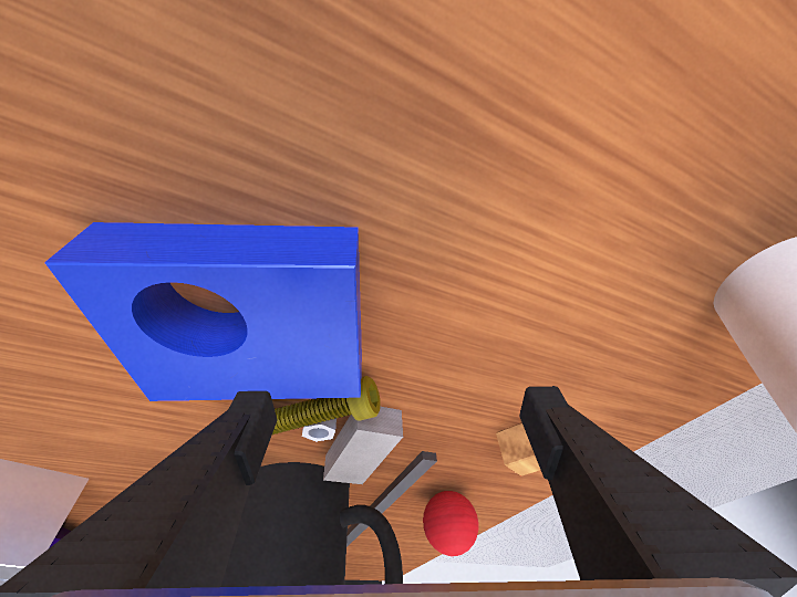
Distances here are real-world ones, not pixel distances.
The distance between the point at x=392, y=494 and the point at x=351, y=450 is 9.5 centimetres.
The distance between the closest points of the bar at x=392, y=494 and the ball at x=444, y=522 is 2.1 centimetres.
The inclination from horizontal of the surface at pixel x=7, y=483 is 90°.
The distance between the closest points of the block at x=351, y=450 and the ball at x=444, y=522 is 6.7 centimetres.
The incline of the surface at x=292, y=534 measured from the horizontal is 90°.
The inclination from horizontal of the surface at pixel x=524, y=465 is 2°.
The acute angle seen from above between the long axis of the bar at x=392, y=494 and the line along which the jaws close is 67°.
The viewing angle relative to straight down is 42°.
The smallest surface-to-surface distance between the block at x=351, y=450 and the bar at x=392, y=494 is 3.1 centimetres.
